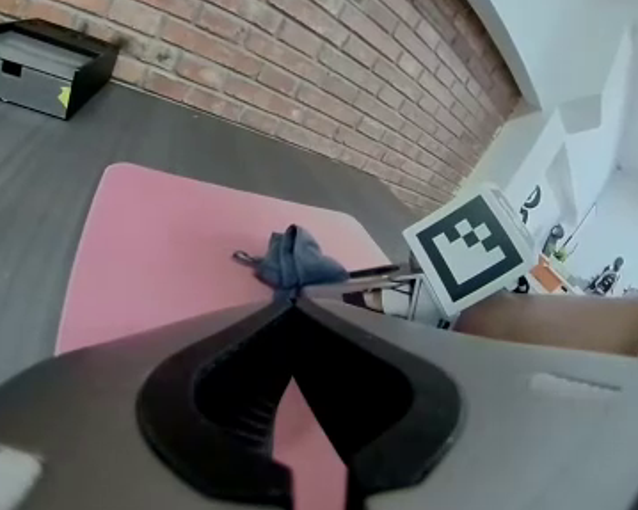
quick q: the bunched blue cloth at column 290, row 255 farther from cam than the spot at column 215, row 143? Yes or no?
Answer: no
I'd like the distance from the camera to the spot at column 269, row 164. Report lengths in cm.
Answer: 52.5 cm
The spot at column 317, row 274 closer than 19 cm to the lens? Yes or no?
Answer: no
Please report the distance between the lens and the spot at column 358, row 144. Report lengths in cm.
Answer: 82.3 cm
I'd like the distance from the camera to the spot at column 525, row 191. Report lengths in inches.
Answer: 51.2 in
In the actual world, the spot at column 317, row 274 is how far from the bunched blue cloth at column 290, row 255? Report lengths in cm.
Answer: 3.2 cm
